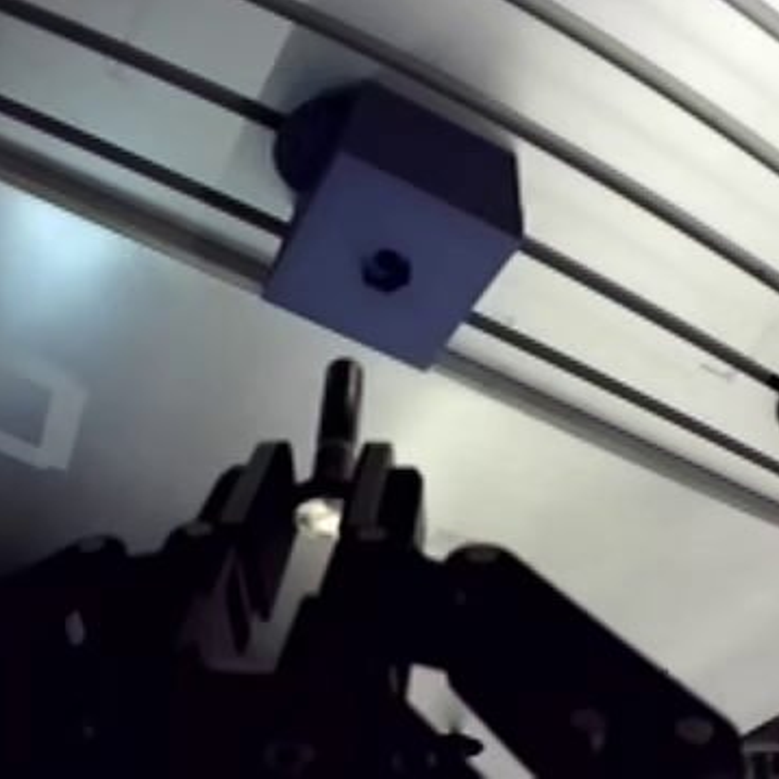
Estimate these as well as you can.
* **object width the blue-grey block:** 2.9 inches
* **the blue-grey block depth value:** 11.5 inches
